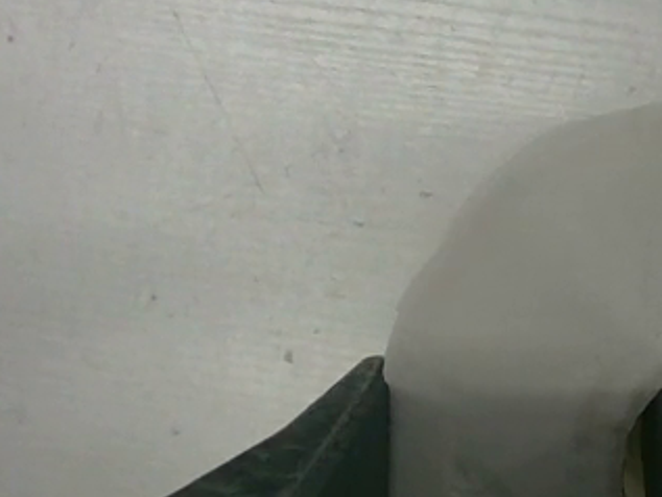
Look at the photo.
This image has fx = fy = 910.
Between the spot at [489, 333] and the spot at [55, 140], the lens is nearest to the spot at [489, 333].
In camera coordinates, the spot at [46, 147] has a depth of 24.4 centimetres.
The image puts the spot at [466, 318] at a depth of 12.7 centimetres.
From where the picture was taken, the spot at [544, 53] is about 21.6 centimetres away.
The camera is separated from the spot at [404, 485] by 13.1 centimetres.
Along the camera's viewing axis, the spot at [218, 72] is 23.3 centimetres out.
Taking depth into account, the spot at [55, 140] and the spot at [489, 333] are 15.2 centimetres apart.
